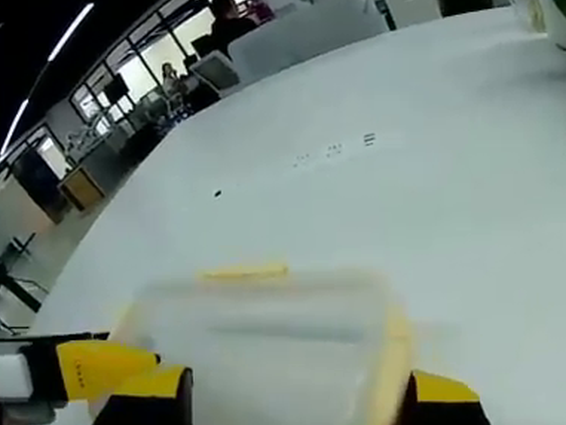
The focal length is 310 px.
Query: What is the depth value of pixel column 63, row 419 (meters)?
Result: About 0.230 metres
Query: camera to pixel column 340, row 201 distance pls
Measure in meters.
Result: About 0.279 metres
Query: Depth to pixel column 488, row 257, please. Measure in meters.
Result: About 0.165 metres
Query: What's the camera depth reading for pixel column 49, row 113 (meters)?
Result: About 4.890 metres
